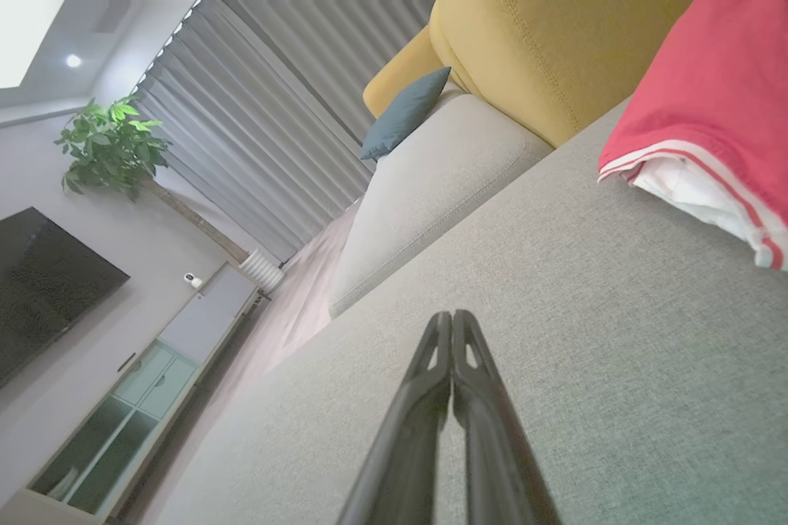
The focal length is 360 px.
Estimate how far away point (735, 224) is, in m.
0.165
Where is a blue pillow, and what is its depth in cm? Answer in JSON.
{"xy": [405, 114], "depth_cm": 162.1}
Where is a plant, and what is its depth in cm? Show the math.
Position in the image: (109, 144)
Endpoints: (71, 190), (142, 119)
Apparent size = √((142 - 71)² + (190 - 119)²) = 100 px
Physical size ≈ 77.5 cm
Distance from the camera = focal length × physical size / apparent size = 360 × 77.5 / 100 = 279.0 cm
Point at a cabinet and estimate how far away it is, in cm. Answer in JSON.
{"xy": [147, 382], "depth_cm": 204.1}
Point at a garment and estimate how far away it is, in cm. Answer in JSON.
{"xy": [786, 110], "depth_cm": 14.7}
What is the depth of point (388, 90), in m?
2.607
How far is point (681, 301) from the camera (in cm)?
18.6
